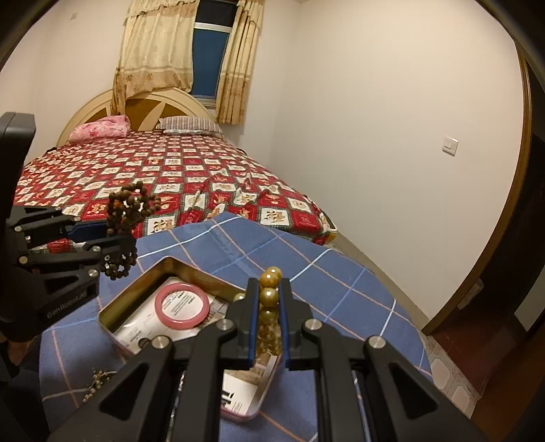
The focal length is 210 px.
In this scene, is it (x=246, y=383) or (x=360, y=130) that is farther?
(x=360, y=130)

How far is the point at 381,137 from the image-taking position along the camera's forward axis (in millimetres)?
1168

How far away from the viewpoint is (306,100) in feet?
5.843

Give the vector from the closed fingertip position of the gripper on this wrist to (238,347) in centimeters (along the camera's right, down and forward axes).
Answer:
(-1.1, 0.5, -6.3)

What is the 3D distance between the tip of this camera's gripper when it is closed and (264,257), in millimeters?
266

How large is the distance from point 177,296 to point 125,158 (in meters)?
0.947

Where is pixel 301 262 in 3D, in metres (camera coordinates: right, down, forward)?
(0.071, 0.061, 0.402)

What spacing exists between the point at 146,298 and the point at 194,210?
27.9cm

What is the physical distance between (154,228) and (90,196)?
28.5cm

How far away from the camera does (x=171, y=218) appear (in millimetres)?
458

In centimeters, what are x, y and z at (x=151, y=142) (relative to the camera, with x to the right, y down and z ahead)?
(-83.3, -65.2, 125.3)

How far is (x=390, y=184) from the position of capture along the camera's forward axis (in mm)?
1182

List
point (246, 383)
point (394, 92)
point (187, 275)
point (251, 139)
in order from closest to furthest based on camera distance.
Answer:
point (246, 383) < point (187, 275) < point (394, 92) < point (251, 139)

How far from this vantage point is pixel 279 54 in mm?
1850

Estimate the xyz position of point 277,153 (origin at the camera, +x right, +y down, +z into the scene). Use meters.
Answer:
(0.134, -0.947, 2.378)

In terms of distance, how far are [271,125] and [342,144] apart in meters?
1.215

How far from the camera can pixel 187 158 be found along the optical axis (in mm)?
943

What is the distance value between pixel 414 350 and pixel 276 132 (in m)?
2.548

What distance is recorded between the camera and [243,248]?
40.1cm

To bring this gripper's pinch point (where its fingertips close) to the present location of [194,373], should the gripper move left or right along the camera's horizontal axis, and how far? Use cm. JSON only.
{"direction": "left", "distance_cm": 2.2}

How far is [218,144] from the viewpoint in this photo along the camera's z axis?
4.668 ft

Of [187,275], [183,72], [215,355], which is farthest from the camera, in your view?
[183,72]

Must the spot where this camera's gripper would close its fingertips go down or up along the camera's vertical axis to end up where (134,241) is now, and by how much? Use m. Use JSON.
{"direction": "up", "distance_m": 0.027}

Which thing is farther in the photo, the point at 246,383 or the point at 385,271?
the point at 385,271

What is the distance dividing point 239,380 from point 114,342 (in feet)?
0.507

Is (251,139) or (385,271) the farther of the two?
(251,139)

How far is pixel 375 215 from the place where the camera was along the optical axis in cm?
132.0
